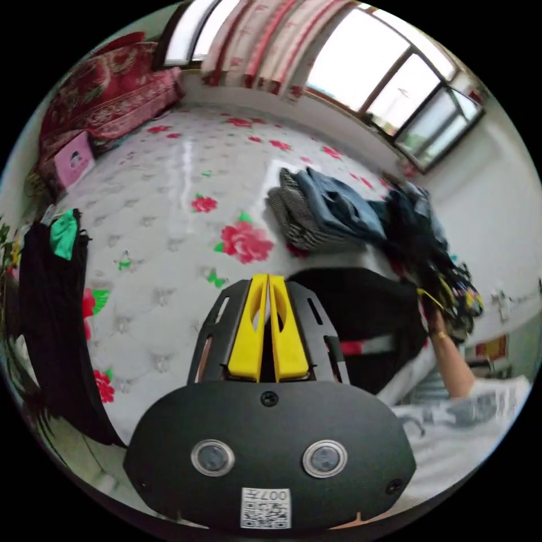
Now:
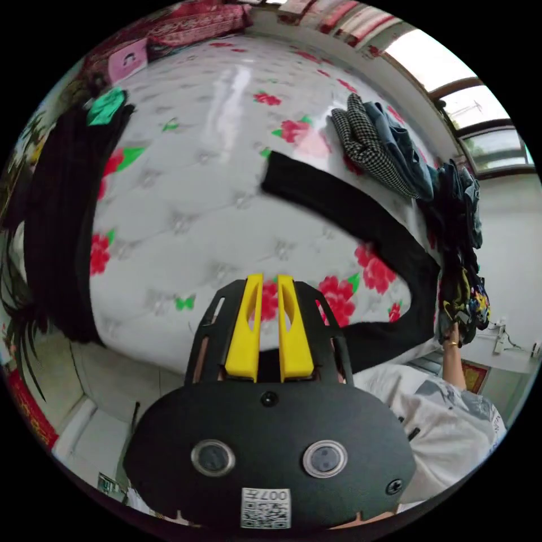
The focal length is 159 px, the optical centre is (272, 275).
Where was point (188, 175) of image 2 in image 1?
[154, 318]
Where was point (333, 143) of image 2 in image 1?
[274, 231]
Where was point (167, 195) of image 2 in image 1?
[142, 340]
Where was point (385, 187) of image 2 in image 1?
[335, 252]
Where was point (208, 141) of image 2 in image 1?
[161, 278]
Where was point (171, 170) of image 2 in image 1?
[139, 315]
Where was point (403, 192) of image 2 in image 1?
[354, 247]
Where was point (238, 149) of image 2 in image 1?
[188, 281]
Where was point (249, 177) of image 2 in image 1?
[204, 309]
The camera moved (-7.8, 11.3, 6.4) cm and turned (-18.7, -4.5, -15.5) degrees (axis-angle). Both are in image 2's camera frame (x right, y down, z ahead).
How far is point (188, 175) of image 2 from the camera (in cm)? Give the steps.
Match in image 1: (154, 318)
Lens distortion: too large to triangulate
Depth ≈ 23.4 cm
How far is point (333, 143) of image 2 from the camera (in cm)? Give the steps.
Match in image 1: (274, 231)
Lens distortion: too large to triangulate
Depth ≈ 33.4 cm
